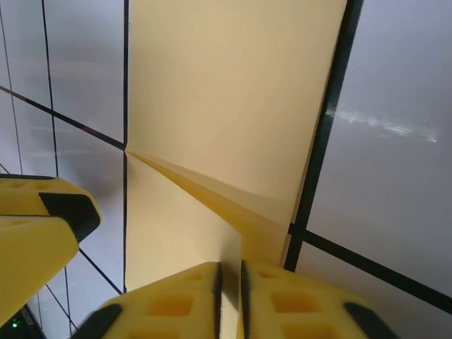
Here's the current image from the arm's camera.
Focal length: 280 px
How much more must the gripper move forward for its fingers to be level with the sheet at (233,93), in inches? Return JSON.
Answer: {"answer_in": 1.1}
